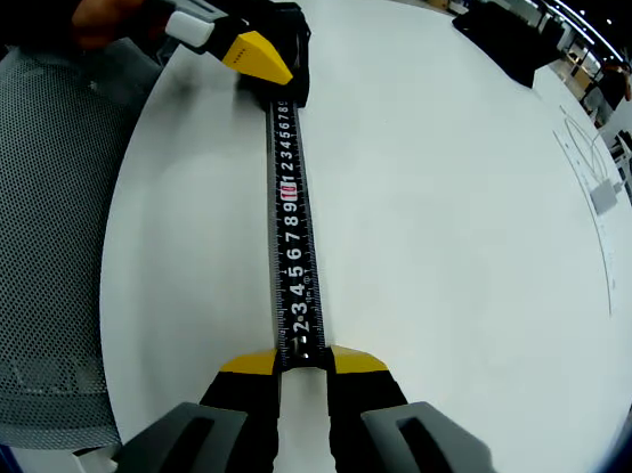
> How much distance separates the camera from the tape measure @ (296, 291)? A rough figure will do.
The camera is 13 cm from the tape measure @ (296, 291).
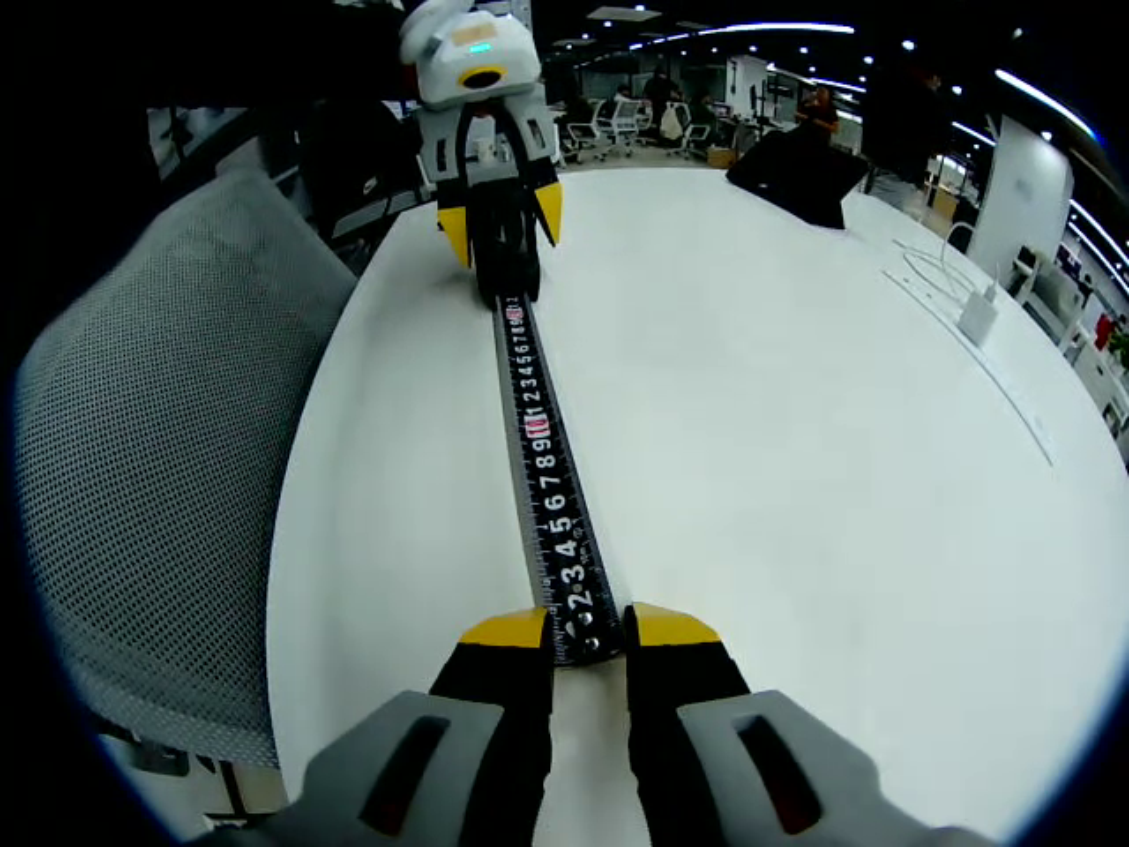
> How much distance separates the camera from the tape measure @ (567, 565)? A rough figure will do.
The camera is 13 cm from the tape measure @ (567, 565).
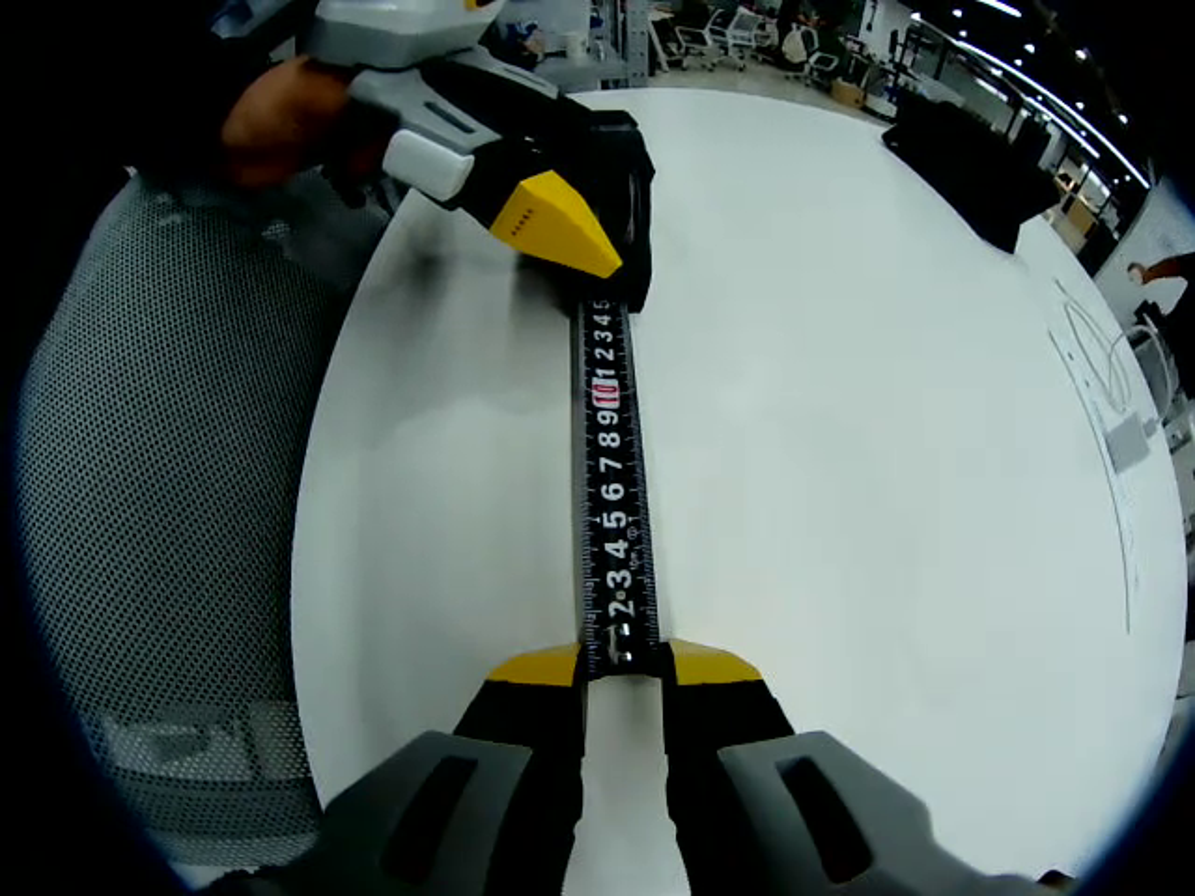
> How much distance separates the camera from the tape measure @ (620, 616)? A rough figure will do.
The camera is 12 cm from the tape measure @ (620, 616).
